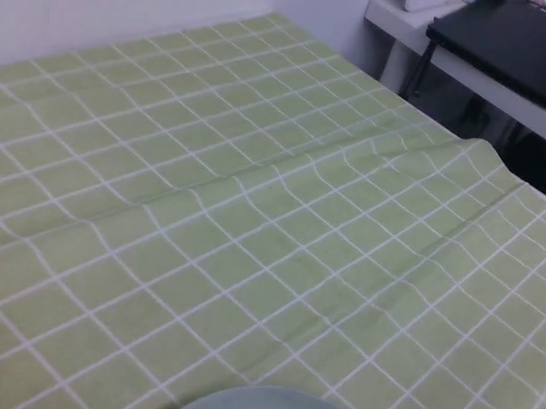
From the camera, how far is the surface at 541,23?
124.6 centimeters.
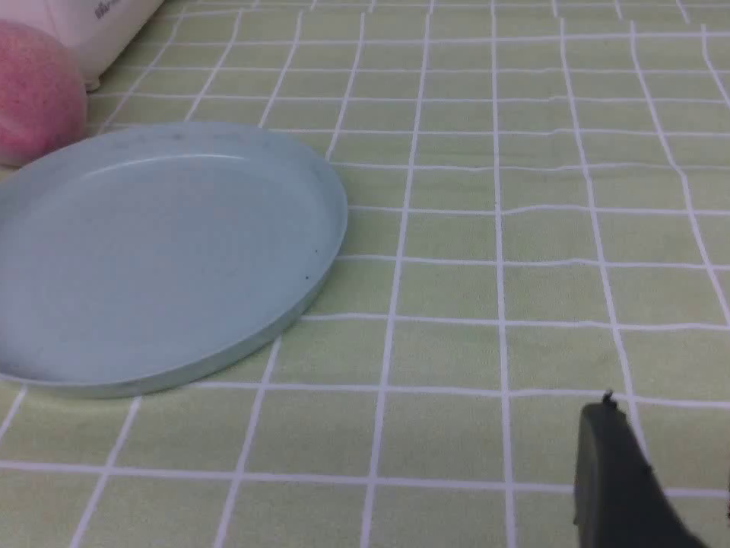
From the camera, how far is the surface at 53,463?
26.1 centimeters.
